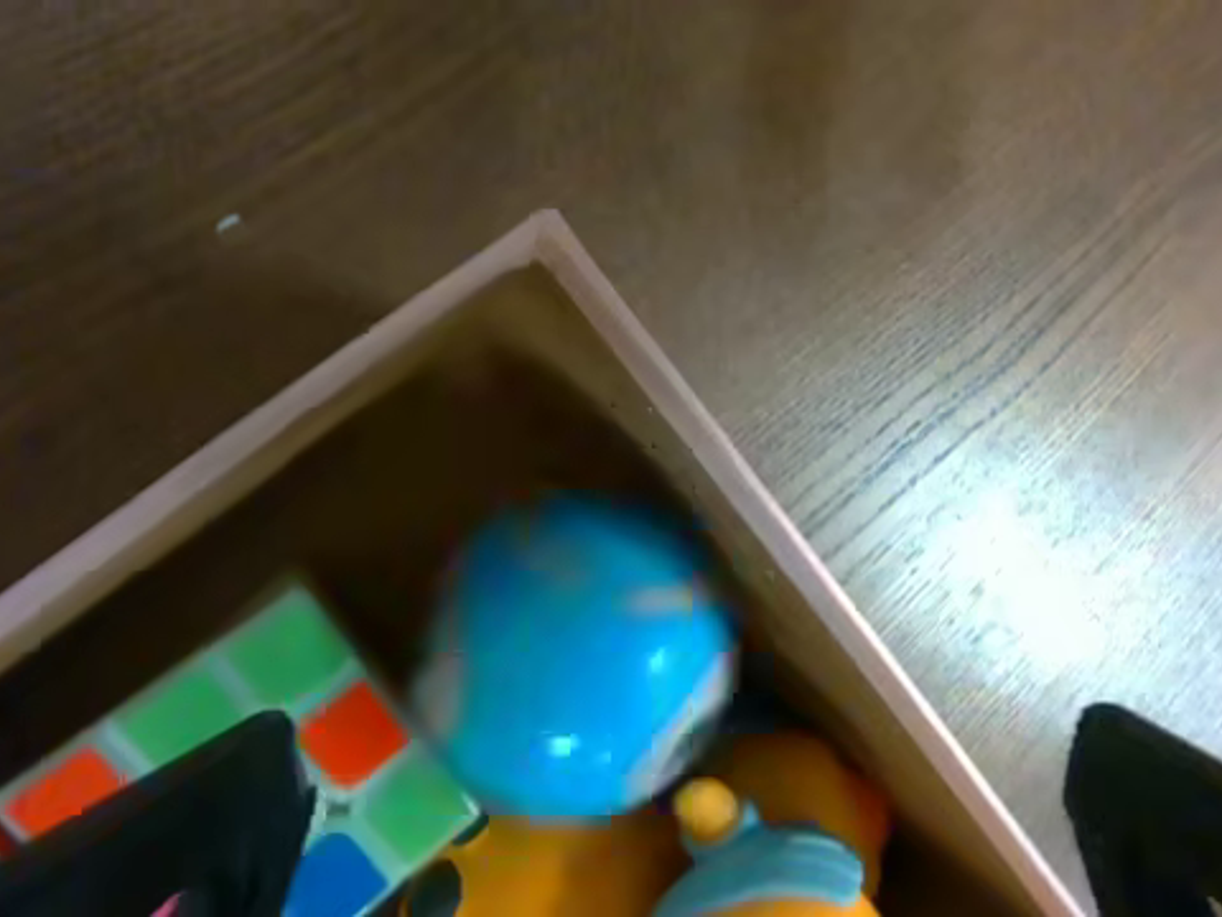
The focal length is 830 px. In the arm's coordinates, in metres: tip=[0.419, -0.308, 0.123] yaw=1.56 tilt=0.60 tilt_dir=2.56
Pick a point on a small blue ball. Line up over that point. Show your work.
Small blue ball: pixel (571, 691)
Where the gripper would land: (569, 647)
Error right in the image ≈ 0.000 m
Error up in the image ≈ -0.008 m
Image right, in the arm's axes = (cos(yaw), sin(yaw)) = (cos(1.56), sin(1.56)) = (0.011, 1.000)
Image up, in the arm's axes = (-sin(yaw), cos(yaw)) = (-1.000, 0.011)
Move = error right · image right + error up · image up = 0.000 · (0.011, 1.000) + (-0.008) · (-1.000, 0.011) = (0.008, 0.000) m
Goal = tip + move = (0.419, -0.308) + (0.008, 0.000) = (0.427, -0.308) m
Length of the move = √(0.008² + 0.000²) = 0.008 m
Lined up to begin with (within 0.02 m)? 0.008 < 0.02, so yes
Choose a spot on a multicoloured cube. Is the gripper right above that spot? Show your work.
Multicoloured cube: pixel (281, 666)
Where the gripper would land: (569, 647)
Error right in the image ≈ -0.051 m
Error up in the image ≈ -0.002 m
Image right, in the arm's axes = (cos(yaw), sin(yaw)) = (cos(1.56), sin(1.56)) = (0.011, 1.000)
Image up, in the arm's axes = (-sin(yaw), cos(yaw)) = (-1.000, 0.011)
Move = error right · image right + error up · image up = -0.051 · (0.011, 1.000) + (-0.002) · (-1.000, 0.011) = (0.001, -0.051) m
Goal = tip + move = (0.419, -0.308) + (0.001, -0.051) = (0.420, -0.359) m
Length of the move = √(0.001² + (-0.051)²) = 0.051 m
Lined up (within 0.02 m)? 0.051 ≥ 0.02, so no
